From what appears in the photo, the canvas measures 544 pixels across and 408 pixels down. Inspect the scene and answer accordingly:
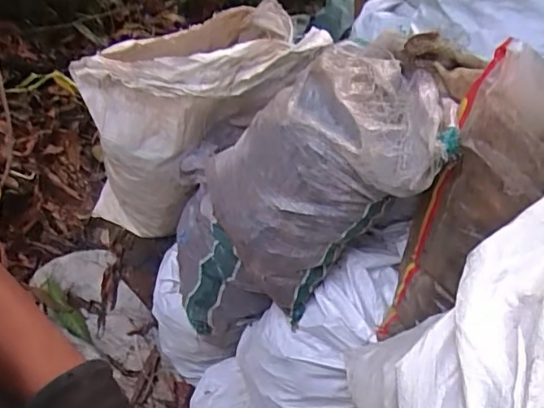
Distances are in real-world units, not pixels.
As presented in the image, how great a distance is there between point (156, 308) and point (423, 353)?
0.698m

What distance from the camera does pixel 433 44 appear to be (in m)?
0.681

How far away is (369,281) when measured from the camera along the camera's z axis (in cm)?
84.4

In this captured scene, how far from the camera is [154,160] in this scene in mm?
962

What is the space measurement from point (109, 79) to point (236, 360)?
1.896 ft

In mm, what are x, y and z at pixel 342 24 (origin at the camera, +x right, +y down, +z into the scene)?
(199, -503, 1500)

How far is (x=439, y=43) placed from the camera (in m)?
0.682

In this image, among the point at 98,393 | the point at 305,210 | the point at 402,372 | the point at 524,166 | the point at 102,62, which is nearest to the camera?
the point at 98,393

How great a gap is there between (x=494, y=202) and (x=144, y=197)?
29.24 inches

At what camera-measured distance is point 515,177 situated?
0.620 metres

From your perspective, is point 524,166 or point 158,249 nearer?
point 524,166

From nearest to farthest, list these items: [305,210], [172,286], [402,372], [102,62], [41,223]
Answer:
[402,372], [305,210], [102,62], [172,286], [41,223]

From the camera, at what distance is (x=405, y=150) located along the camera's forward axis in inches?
26.40

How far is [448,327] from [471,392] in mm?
86

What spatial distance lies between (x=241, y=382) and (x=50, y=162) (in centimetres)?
79.0

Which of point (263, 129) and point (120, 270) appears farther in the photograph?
point (120, 270)

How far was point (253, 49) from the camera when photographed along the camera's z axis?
0.870 metres

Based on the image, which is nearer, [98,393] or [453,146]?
[98,393]

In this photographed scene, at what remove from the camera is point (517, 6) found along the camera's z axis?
667 mm

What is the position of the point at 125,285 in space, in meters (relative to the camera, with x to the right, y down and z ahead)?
(-0.375, 0.210, 1.370)

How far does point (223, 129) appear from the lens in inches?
39.99

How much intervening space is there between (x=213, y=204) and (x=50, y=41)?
3.045 feet

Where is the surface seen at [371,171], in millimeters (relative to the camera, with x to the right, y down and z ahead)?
(124, -40, 665)
